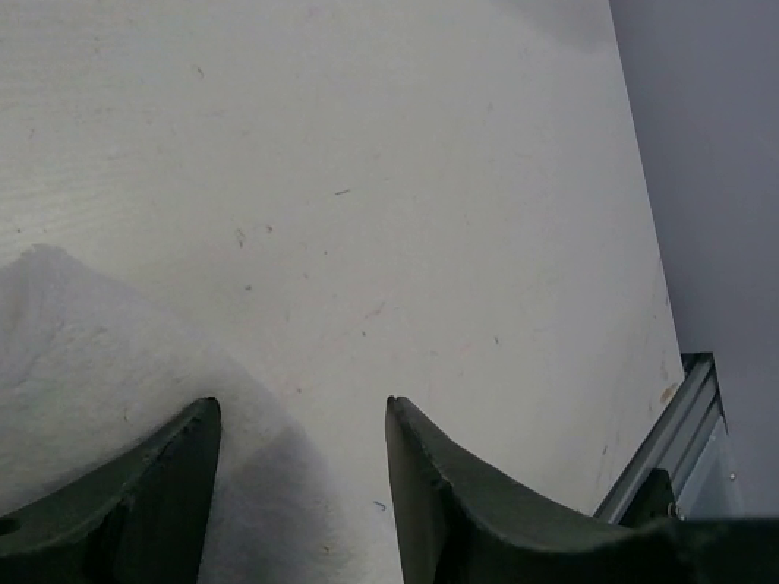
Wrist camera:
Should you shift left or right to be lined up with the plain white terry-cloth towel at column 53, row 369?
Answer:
Left
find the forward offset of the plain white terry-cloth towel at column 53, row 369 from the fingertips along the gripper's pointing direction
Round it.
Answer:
2 centimetres
